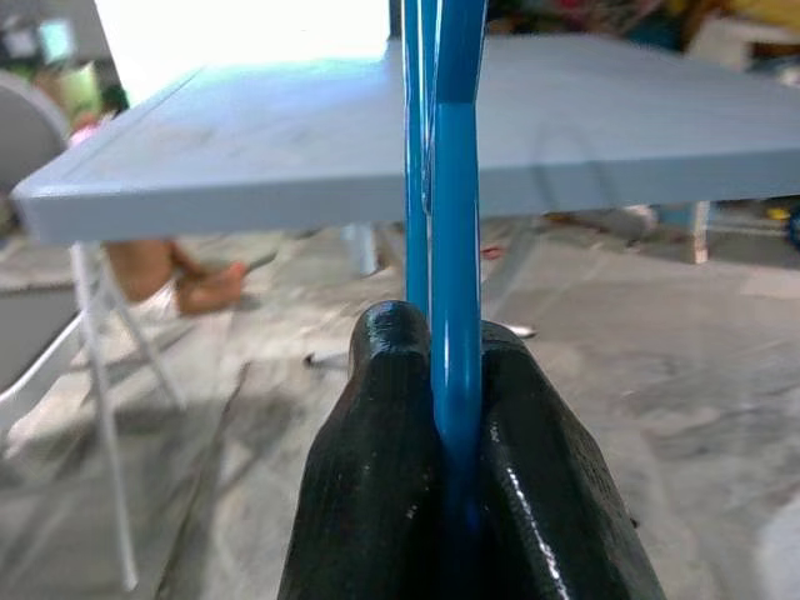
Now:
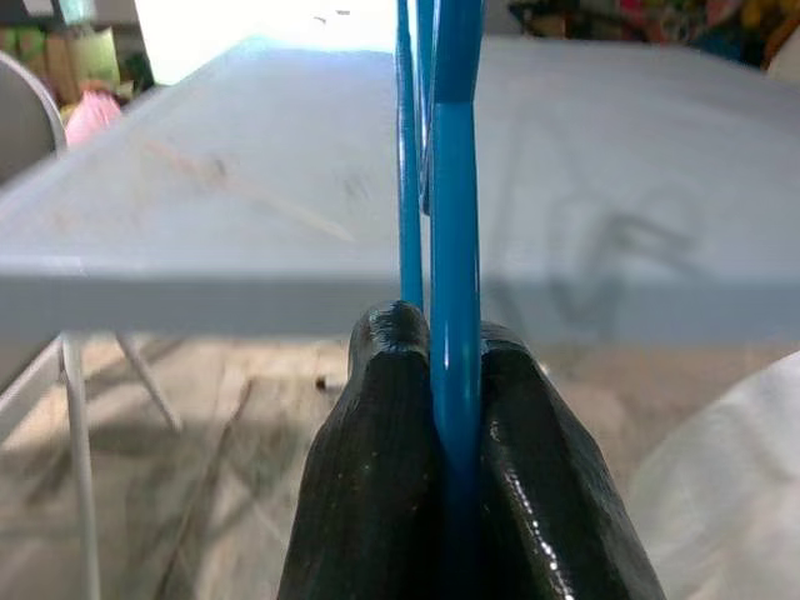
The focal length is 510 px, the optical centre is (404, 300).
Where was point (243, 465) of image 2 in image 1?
[244, 433]
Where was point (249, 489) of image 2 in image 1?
[251, 451]
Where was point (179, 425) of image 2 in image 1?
[184, 406]
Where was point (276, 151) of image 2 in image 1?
[244, 118]
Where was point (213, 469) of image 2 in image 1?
[217, 439]
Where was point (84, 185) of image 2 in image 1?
[110, 148]
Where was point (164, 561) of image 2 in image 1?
[181, 514]
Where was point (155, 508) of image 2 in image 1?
[169, 473]
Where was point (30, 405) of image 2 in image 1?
[60, 369]
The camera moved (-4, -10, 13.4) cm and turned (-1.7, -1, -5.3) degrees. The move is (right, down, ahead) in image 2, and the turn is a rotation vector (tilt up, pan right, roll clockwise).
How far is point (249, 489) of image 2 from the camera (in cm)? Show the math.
Match in image 1: (251, 451)
Lens distortion: small
Corrected for the turn = (251, 451) rotated by (1.7, 1, 5.3) degrees = (249, 420)
Parallax in y = 420 - 489 = -69 px
Pixels from centre = 420 - 300 = 120 px
Depth = (focal length × move down - pixels from centre × move ahead) / parallax = (510 × (-10) - 120 × 13.4) / (-69) = (-5100 - 1608) / (-69) = -6708 / (-69) = 97.2 cm
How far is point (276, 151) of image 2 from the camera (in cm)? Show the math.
Match in image 1: (244, 118)
Lens distortion: small
Corrected for the turn = (244, 118) rotated by (1.7, 1, 5.3) degrees = (270, 88)
Parallax in y = 88 - 151 = -63 px
Pixels from centre = 88 - 300 = -212 px
Depth = (focal length × move down - pixels from centre × move ahead) / parallax = (510 × (-10) - (-212) × 13.4) / (-63) = (-5100 - (-2840.8)) / (-63) = -2259.2 / (-63) = 35.9 cm
